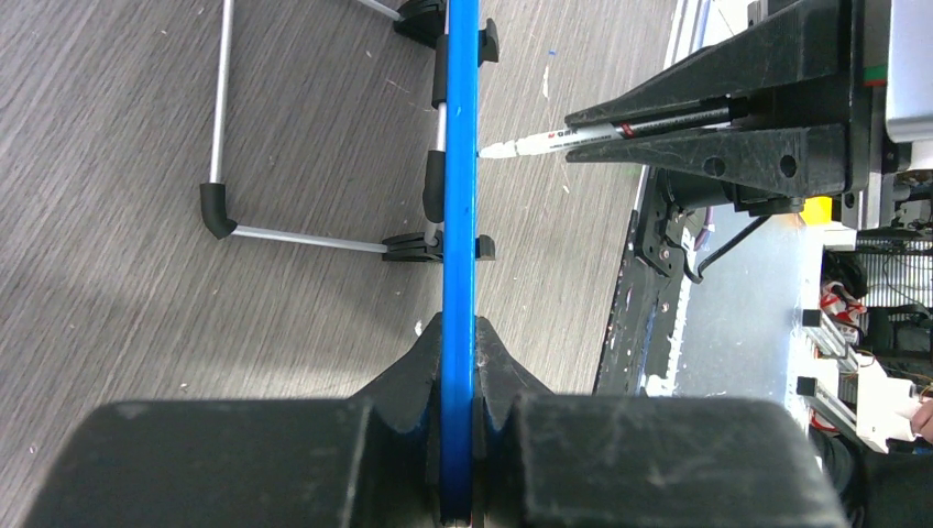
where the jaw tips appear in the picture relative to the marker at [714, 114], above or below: Below
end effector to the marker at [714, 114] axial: 9.2 centimeters
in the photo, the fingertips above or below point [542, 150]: Below
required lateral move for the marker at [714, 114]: Right
